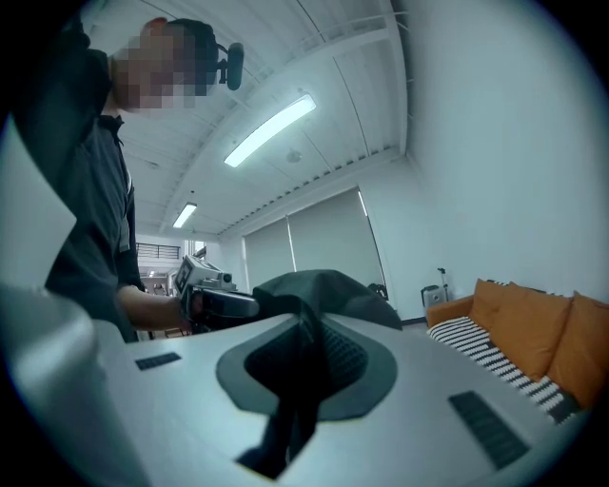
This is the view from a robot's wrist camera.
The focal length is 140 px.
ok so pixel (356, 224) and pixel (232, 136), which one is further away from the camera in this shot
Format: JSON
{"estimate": "pixel (356, 224)"}
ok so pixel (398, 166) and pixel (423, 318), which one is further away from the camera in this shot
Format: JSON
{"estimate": "pixel (398, 166)"}
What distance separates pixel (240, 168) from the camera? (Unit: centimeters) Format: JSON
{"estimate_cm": 201}
